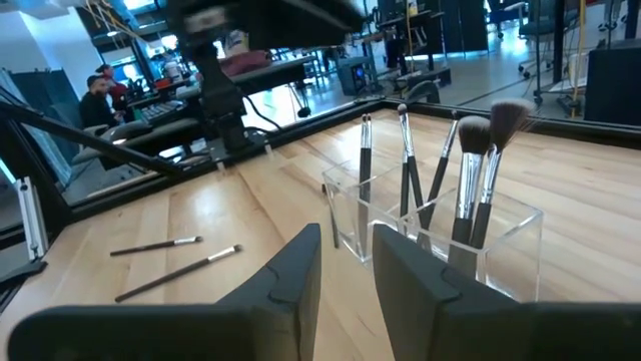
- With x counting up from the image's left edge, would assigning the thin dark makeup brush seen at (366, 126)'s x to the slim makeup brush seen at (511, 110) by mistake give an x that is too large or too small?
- too small
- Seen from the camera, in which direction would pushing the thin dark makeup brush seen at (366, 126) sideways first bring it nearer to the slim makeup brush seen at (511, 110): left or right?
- right
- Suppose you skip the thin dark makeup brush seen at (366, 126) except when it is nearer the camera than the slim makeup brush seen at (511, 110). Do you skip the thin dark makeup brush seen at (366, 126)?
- yes
